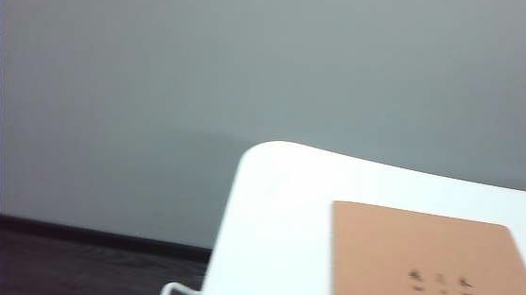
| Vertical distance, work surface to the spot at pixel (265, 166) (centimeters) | 0.0 |
